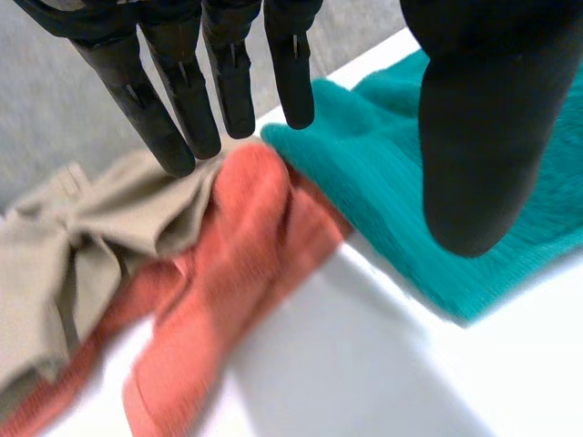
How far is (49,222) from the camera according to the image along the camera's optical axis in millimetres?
272

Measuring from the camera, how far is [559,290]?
16.9 cm

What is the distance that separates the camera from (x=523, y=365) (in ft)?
0.51

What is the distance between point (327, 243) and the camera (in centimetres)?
23.9

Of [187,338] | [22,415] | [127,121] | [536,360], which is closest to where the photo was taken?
[536,360]

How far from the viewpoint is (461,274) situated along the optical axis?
0.613 ft

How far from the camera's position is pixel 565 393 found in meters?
0.14

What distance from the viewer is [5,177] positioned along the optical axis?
0.54 metres

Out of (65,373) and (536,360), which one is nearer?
(536,360)

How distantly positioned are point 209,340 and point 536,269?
17.0 cm

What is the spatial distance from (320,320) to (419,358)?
0.06 meters

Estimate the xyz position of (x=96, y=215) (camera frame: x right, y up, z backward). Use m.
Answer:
(-0.136, 0.004, -0.247)

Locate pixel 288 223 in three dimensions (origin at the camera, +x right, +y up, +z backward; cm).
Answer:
(-0.3, -0.1, -26.6)

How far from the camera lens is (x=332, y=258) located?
231 millimetres

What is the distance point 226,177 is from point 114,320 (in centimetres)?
13.6

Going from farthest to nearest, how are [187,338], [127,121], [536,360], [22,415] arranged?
[127,121]
[22,415]
[187,338]
[536,360]

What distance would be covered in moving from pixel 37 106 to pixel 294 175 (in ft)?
1.48

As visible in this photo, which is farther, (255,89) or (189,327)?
(255,89)

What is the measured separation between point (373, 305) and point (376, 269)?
0.03m

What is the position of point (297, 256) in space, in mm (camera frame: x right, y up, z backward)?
(3, -23, -240)

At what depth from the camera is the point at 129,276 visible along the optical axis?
0.27 m

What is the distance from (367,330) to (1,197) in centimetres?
61.0

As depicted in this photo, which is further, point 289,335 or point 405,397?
point 289,335
